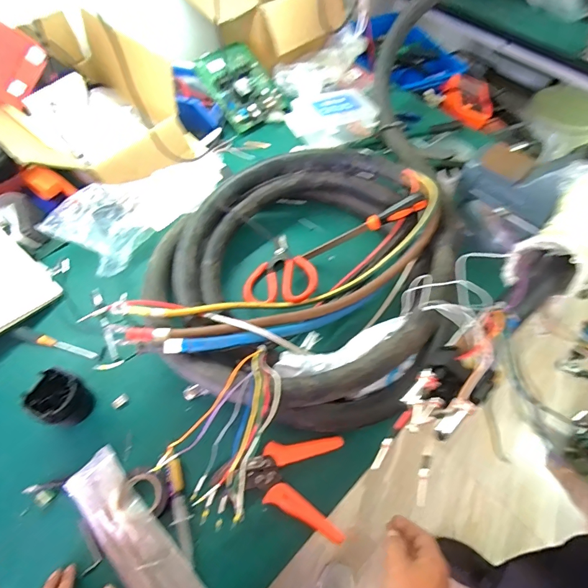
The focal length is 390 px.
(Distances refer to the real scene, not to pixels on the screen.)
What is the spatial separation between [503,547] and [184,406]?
1.24m

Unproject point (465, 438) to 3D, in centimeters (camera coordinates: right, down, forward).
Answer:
(61.4, 51.6, 138.0)

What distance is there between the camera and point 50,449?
22.68 inches

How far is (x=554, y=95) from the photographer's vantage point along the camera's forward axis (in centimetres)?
176.5

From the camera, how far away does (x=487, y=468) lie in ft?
4.45

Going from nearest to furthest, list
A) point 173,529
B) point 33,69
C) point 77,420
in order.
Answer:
point 173,529 → point 77,420 → point 33,69

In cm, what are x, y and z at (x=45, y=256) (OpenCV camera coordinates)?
(-48.4, -7.3, 75.2)

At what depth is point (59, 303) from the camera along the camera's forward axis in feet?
2.27

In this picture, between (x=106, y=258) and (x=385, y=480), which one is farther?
(x=385, y=480)

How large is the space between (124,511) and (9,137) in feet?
2.22

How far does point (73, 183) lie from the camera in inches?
29.78

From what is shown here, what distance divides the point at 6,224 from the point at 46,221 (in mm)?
130

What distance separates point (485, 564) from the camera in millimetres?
1126

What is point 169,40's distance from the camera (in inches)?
42.06

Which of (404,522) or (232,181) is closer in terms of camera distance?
(404,522)

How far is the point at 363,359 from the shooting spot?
535mm

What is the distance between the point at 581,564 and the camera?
0.68m

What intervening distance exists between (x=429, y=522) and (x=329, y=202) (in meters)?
1.14

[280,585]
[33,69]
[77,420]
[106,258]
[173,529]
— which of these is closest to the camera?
[173,529]

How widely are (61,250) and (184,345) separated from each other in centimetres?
40.0

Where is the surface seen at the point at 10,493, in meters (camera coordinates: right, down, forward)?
(-0.395, 0.278, 0.540)

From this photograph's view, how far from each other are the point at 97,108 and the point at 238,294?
1.578 ft

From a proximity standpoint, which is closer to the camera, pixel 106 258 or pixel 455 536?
pixel 106 258
